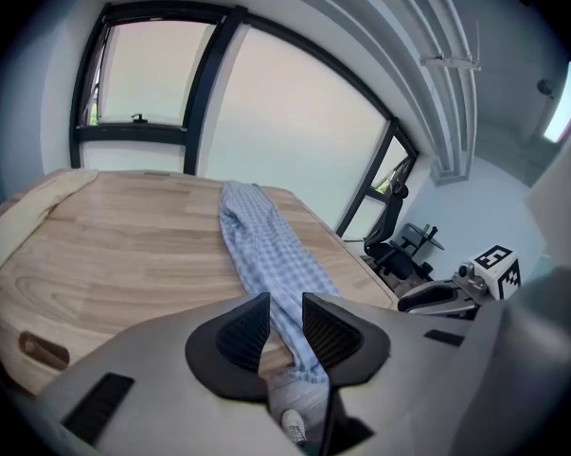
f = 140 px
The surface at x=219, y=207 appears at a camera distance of 0.416 m.
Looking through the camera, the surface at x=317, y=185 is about 1.349 m away.
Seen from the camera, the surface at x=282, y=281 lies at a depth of 0.251 m.
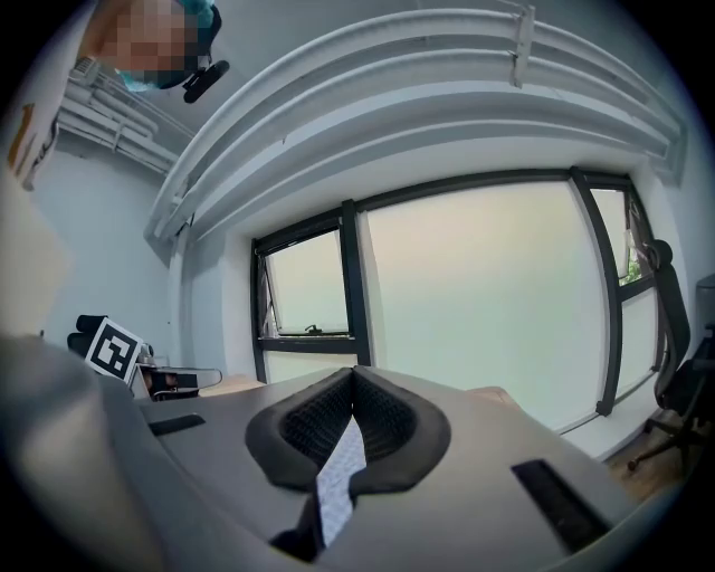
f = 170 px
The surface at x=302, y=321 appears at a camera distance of 1.304 m.
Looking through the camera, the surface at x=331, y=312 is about 1.200 m away.
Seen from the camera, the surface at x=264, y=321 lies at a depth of 1.314 m.
